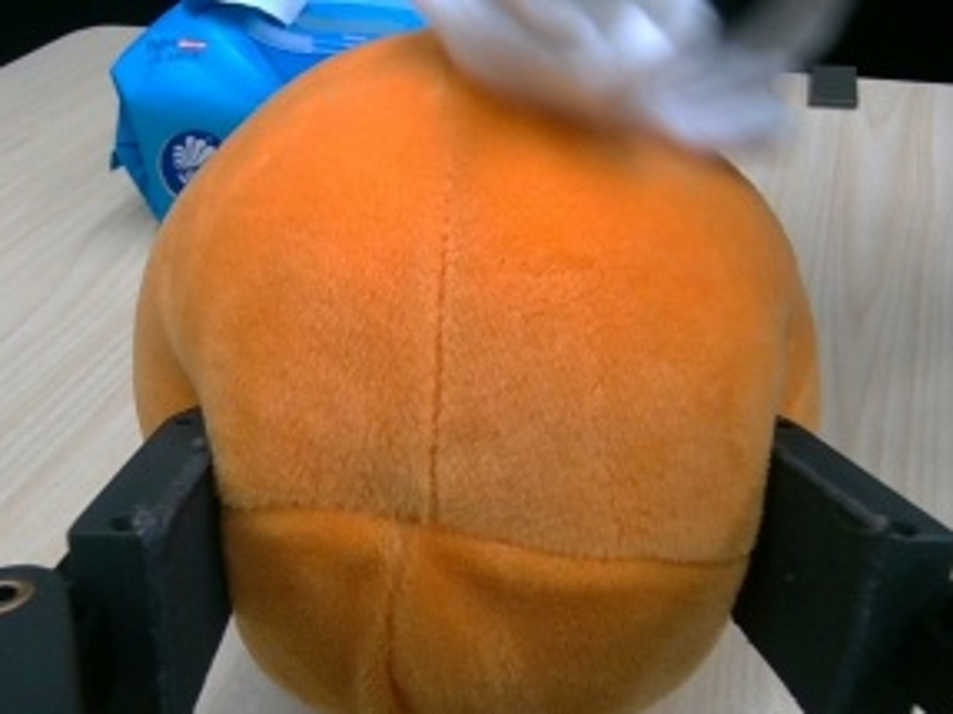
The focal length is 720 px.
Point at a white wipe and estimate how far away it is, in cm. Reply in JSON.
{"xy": [629, 61], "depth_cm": 7.1}
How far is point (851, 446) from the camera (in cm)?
20.0
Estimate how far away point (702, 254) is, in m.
0.074
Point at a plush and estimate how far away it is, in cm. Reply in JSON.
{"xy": [473, 320], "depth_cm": 6.8}
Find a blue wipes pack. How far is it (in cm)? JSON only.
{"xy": [220, 51], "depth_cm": 27.4}
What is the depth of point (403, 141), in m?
0.073
